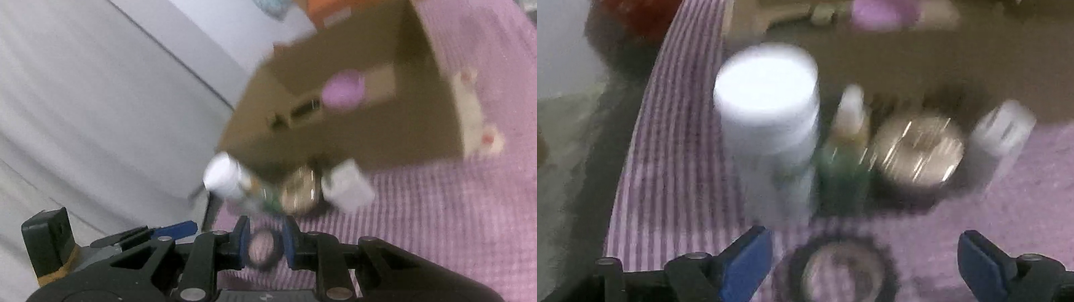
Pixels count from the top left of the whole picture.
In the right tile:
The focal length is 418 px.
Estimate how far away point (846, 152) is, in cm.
22.8
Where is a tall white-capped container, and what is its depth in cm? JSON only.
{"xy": [767, 112], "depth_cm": 20.0}
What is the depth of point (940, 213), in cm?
29.1
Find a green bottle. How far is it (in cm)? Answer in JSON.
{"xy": [844, 145], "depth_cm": 22.6}
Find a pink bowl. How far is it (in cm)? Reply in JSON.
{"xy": [883, 9], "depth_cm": 42.2}
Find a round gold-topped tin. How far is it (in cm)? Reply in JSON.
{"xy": [916, 151], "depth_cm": 27.1}
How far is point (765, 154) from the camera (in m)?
0.210
